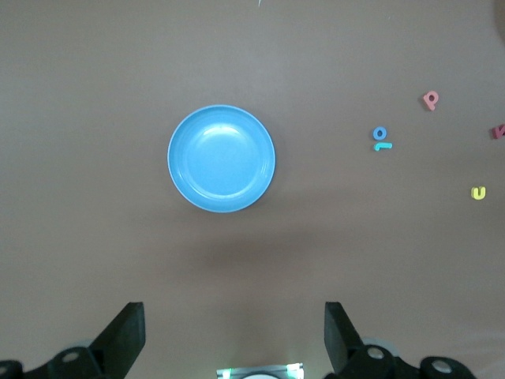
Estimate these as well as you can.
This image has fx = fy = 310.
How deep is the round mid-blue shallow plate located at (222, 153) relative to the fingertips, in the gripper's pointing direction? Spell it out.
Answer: forty-two centimetres
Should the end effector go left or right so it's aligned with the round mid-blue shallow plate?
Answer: left
